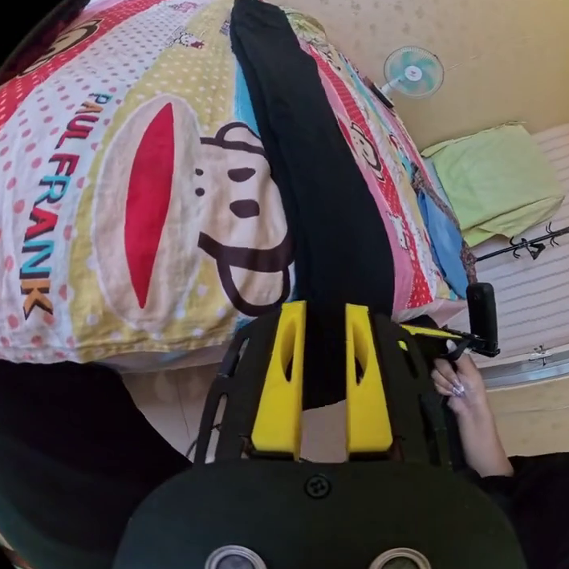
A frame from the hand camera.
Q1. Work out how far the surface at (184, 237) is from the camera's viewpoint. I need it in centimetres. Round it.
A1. ~15 cm

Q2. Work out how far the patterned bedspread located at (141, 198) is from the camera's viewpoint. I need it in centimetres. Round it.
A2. ~14 cm

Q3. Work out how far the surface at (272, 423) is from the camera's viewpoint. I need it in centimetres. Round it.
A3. ~6 cm

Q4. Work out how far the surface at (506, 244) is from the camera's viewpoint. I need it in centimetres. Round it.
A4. ~158 cm

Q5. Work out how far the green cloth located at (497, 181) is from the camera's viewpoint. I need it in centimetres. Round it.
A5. ~142 cm

